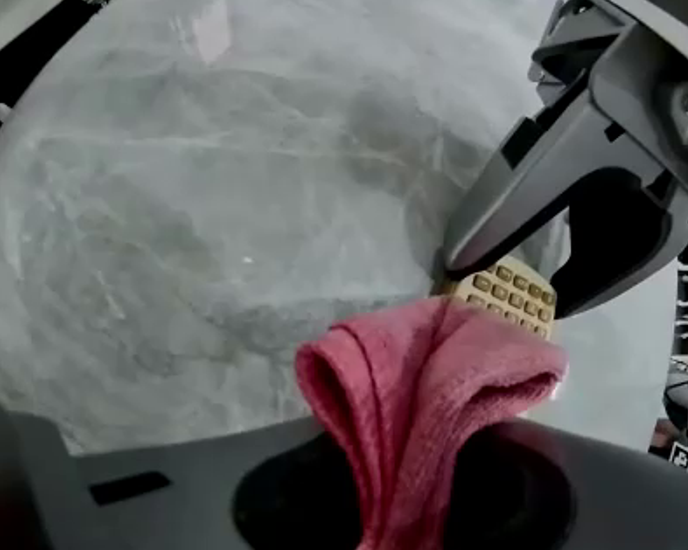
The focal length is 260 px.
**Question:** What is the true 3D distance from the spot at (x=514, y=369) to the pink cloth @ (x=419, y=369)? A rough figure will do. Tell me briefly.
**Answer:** ~1 inch

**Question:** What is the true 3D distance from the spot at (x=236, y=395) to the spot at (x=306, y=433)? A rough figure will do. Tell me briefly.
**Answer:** ~2 inches

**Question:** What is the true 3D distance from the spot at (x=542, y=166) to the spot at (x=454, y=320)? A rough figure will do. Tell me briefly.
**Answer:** ~3 inches

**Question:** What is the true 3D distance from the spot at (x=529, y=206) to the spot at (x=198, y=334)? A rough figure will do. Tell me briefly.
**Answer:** ~6 inches

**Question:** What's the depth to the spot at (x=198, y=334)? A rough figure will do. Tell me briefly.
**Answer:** 4 inches from the camera.

